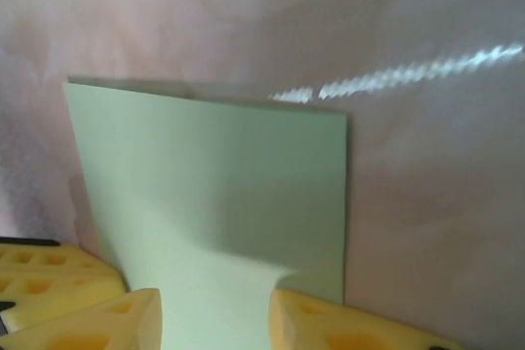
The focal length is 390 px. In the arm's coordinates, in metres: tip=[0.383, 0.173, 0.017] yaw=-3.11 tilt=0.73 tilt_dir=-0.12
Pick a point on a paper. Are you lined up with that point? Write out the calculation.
Paper: at (217, 197)
Going straight down, the gripper lands at: (237, 291)
Error right in the picture ~ -0.006 m
Error up in the picture ~ 0.025 m
Picture right, in the arm's axes = (cos(yaw), sin(yaw)) = (cos(-3.11), sin(-3.11)) = (-1.000, -0.032)
Picture up, in the arm's axes = (-sin(yaw), cos(yaw)) = (0.032, -1.000)
Move = error right * picture right + error up * picture up = -0.006 * (-1.000, -0.032) + 0.025 * (0.032, -1.000) = (0.007, -0.025) m
Goal = tip + move = (0.383, 0.173) + (0.007, -0.025) = (0.390, 0.148) m
Distance to move = sqrt(0.007**2 + (-0.025)**2) = 0.026 m
Lined up (within 0.02 m)? 0.026 >= 0.02, so no
